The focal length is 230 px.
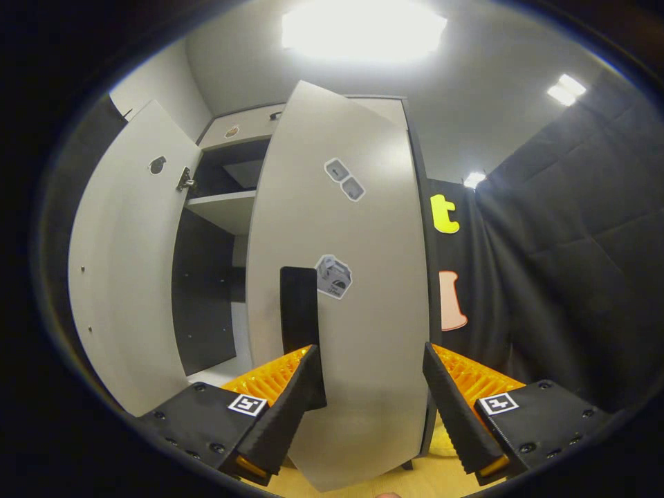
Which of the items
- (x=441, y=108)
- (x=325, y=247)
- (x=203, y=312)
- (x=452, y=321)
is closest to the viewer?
(x=325, y=247)

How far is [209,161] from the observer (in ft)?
1.637

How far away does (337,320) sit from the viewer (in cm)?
24.8

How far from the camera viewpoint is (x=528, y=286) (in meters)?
0.652

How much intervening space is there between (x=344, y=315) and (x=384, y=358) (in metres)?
0.092

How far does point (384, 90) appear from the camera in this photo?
104.3 cm

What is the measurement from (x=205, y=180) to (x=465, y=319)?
1.140 metres

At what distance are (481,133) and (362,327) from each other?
5.967 ft

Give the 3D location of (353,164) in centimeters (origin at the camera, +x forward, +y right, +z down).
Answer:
(29.9, 2.8, -14.0)

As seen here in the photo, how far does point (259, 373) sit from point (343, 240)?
7.89 inches

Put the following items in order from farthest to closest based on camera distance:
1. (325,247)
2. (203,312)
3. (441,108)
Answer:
1. (441,108)
2. (203,312)
3. (325,247)

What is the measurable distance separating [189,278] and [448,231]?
1.081 meters

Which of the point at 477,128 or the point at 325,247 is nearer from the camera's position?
the point at 325,247

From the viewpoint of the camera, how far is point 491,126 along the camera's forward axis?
3.526 feet

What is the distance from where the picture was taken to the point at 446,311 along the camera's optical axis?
814 millimetres

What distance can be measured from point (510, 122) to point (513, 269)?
51.34 inches

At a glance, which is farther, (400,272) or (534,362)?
(534,362)

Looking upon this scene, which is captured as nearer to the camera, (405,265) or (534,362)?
(405,265)

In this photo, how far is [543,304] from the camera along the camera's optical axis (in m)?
0.549

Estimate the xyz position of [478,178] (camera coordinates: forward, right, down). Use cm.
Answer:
(106.7, 87.7, -50.8)

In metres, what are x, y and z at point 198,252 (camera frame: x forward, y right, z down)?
(0.494, -0.350, 0.007)

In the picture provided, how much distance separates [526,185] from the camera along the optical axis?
66.2 centimetres

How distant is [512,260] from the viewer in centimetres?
77.0
